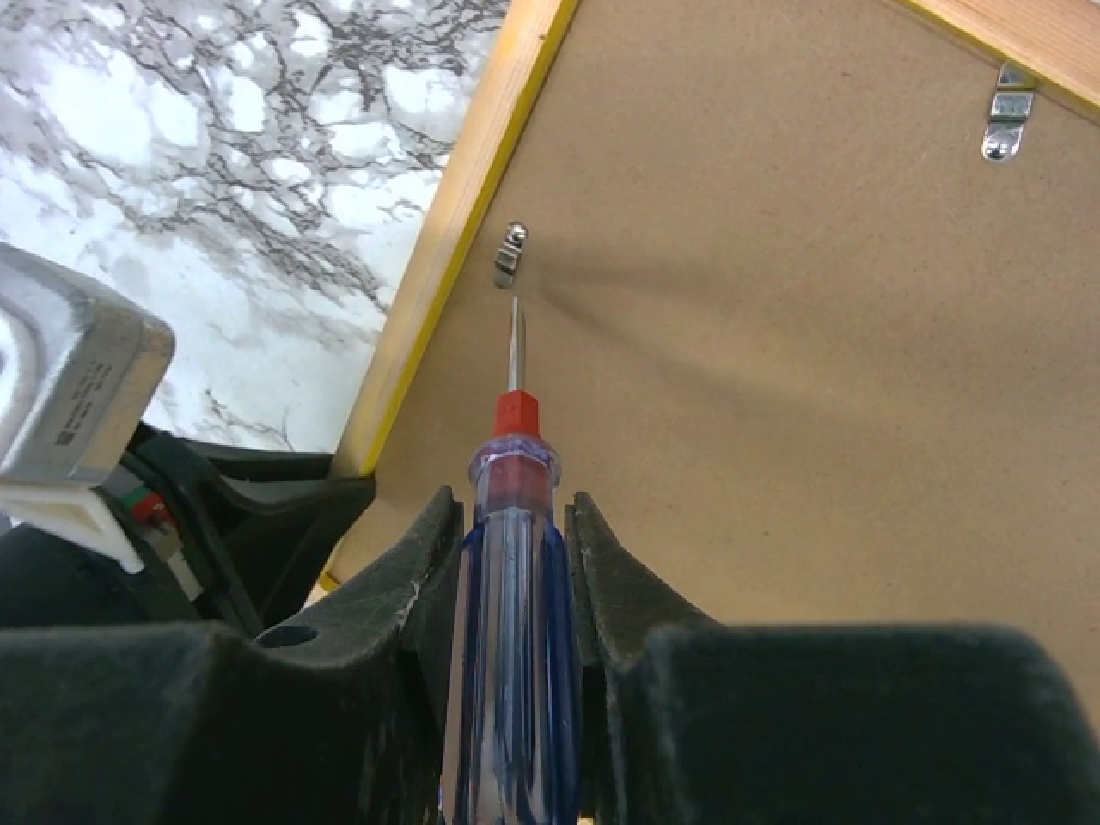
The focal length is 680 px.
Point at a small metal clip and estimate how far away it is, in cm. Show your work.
Pixel: (506, 262)
Opposite edges: (499, 285), (518, 223)
Apparent size = √((518 - 499)² + (285 - 223)²) = 65 px
Actual size ≈ 2.2 cm
Distance from the camera = focal length · actual size / apparent size = 680 · 2.2 / 65 = 23.0 cm
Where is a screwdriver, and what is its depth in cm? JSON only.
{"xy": [513, 691], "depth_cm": 9.7}
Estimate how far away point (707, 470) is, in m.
0.224
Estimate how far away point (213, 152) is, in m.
0.287
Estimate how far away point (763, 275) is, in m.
0.195
